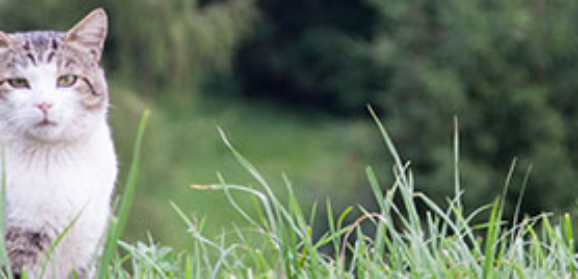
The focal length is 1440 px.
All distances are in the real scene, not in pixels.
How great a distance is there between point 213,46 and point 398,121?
739 cm

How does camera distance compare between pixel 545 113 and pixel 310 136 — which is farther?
pixel 310 136

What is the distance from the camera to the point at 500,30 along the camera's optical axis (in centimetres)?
950

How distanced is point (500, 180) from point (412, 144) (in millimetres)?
843

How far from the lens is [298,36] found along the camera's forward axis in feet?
98.5

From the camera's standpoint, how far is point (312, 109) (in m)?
29.8

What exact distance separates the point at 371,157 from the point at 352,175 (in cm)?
66

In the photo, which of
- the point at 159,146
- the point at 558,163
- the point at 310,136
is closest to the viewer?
the point at 558,163

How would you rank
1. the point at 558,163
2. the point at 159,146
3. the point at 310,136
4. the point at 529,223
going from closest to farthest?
1. the point at 529,223
2. the point at 558,163
3. the point at 159,146
4. the point at 310,136

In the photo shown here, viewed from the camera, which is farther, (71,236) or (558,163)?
(558,163)

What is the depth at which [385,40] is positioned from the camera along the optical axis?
1044 centimetres

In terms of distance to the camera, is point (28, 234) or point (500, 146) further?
point (500, 146)

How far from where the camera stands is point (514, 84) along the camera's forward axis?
9.40 m

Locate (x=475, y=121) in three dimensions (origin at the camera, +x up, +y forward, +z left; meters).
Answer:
(0.11, 9.32, -1.21)

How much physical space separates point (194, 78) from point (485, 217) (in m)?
8.89

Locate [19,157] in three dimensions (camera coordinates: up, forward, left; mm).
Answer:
(-35, 2865, 535)

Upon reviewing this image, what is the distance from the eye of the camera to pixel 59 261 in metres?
2.79

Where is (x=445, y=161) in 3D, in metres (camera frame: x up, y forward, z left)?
(-0.13, 8.81, -0.96)

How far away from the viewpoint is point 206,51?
16.8 metres

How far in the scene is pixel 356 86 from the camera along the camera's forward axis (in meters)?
24.0

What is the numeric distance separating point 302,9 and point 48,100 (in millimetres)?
27121

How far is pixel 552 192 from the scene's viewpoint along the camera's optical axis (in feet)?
29.1

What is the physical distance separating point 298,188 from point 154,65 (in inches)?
197
